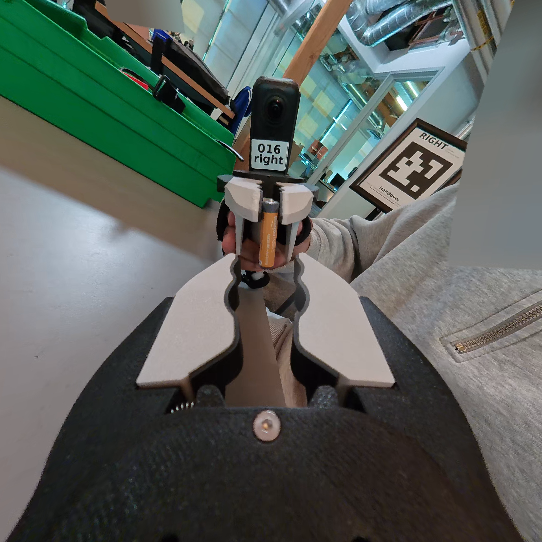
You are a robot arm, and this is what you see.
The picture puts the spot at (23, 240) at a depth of 162 millimeters.
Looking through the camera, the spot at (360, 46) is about 3306 millimeters away.
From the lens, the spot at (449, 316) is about 215 millimeters away.
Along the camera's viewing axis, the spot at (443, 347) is 206 millimeters out.
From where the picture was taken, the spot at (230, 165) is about 334 millimeters away.
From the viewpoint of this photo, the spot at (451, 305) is 218 millimeters away.
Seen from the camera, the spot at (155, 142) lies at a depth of 305 millimeters.
